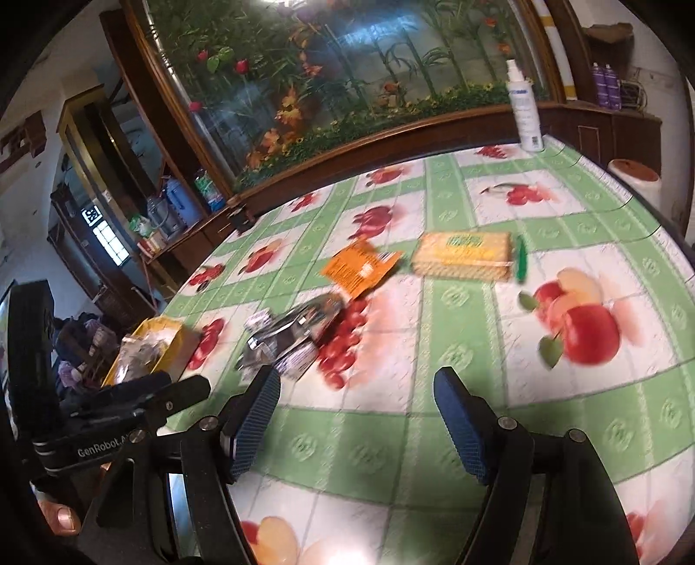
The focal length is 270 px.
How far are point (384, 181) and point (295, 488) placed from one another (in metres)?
0.476

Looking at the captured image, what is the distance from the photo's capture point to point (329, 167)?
1.144 m

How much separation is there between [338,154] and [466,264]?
1.095 m

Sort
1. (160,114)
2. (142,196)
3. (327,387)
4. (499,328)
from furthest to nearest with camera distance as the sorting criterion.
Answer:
1. (142,196)
2. (160,114)
3. (327,387)
4. (499,328)

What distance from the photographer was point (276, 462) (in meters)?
0.159

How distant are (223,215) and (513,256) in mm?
1560

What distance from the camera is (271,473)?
153 mm

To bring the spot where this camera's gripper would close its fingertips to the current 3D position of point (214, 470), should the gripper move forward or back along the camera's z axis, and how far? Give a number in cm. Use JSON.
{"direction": "back", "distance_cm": 7.5}

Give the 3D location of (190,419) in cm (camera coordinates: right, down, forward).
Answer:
(-17.2, 12.6, 22.3)

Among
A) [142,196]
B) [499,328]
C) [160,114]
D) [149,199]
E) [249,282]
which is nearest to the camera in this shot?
[499,328]

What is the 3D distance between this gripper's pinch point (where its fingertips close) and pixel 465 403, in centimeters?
5.9

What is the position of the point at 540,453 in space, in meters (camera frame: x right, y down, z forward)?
(0.058, 0.048, 0.058)

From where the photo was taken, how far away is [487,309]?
0.182m

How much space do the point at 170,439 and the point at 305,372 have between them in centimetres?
14.6

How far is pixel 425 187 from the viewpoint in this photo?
14.83 inches

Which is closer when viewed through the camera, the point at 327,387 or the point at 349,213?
the point at 327,387

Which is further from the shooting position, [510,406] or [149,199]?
[149,199]

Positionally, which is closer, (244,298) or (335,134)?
(244,298)

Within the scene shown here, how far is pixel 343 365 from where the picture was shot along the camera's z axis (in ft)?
0.657

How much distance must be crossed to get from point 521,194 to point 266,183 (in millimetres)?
1271

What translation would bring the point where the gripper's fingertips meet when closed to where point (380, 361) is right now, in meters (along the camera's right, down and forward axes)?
(0.018, 0.008, 0.061)

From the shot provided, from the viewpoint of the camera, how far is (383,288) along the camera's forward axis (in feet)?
0.809

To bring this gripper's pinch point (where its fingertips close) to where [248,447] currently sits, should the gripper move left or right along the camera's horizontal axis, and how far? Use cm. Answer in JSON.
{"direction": "left", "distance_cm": 3.7}

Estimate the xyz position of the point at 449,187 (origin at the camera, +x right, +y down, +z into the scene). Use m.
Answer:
(0.137, -0.161, 0.344)

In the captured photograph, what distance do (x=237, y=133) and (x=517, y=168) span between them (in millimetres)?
1387

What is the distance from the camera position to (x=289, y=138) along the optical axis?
1.118m

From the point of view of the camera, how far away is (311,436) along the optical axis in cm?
16.5
